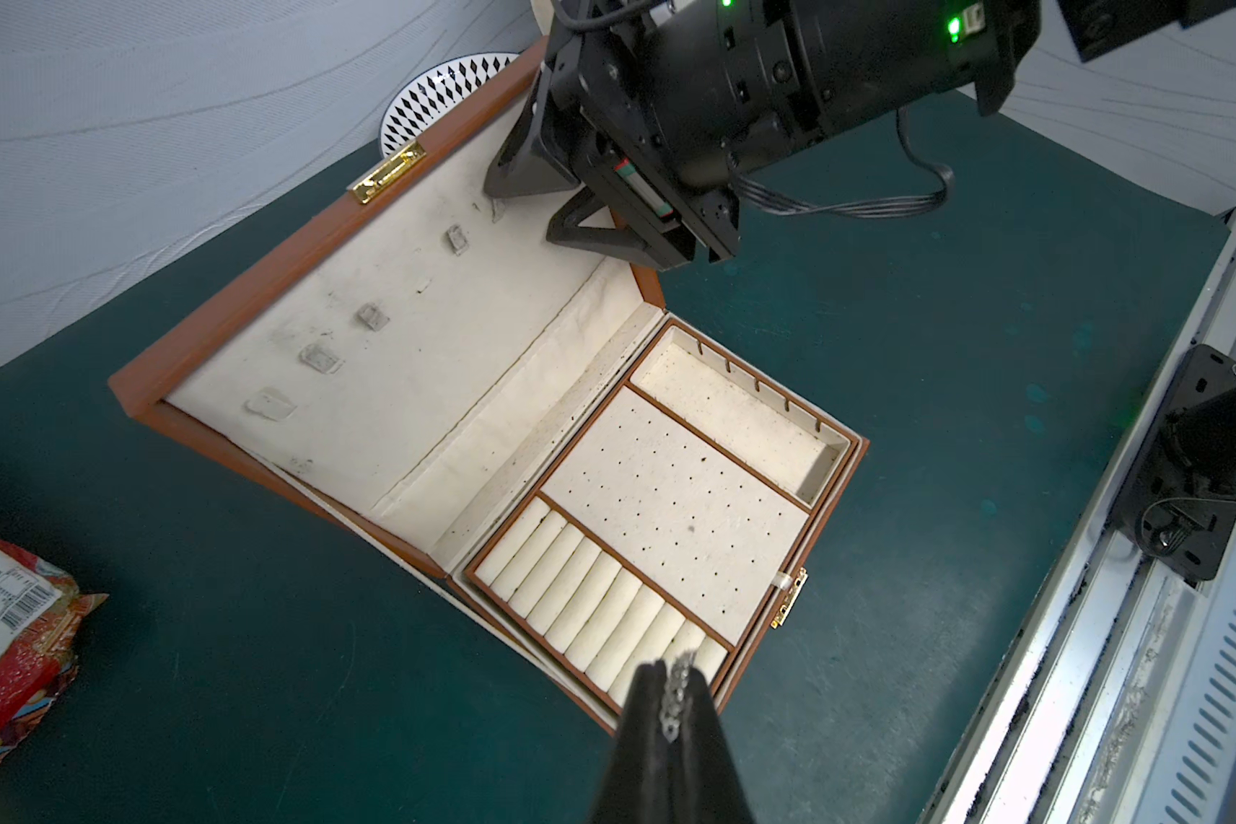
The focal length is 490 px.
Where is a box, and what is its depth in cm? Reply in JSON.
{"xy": [455, 380], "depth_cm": 25.9}
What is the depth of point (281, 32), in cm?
42.3
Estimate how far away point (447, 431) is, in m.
0.270
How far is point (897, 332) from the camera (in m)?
0.431
